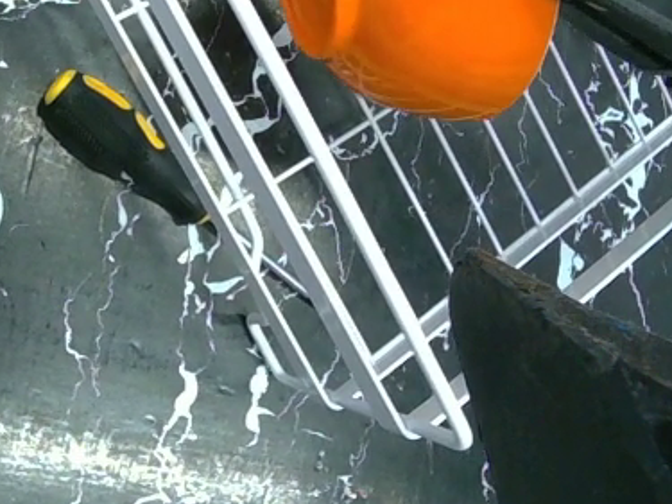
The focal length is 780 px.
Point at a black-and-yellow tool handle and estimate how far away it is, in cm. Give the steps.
Pixel: (103, 130)
Edges: (50, 85), (207, 219)
Span in pixels = sqrt((207 - 50)**2 + (219 - 85)**2) = 206 px
Real span ~ 8.6 cm
Distance = focal length * real span / span in pixels = 780 * 8.6 / 206 = 32.6 cm
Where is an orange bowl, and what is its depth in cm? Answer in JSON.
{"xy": [425, 17], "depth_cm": 22.3}
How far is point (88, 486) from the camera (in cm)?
31.7
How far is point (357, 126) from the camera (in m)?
0.37
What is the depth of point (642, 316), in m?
0.43
